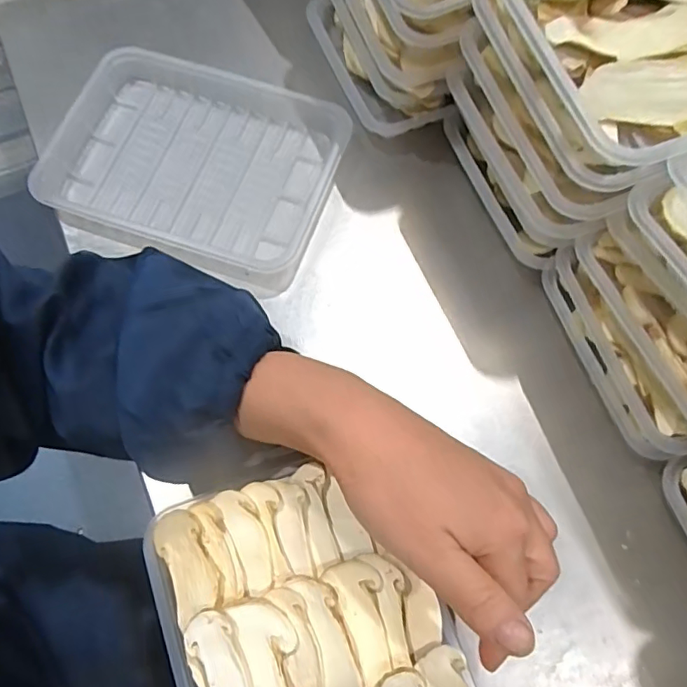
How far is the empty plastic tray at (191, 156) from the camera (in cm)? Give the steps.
Edges: (67, 115), (323, 209)
Physical size ≈ 18.5 cm
Size in the image = √((323 − 67)² + (209 − 115)²) = 273 px
Focal length ≈ 540 px
Depth = focal length × physical size / size in the image = 540 × 18.5 / 273 = 36.6 cm
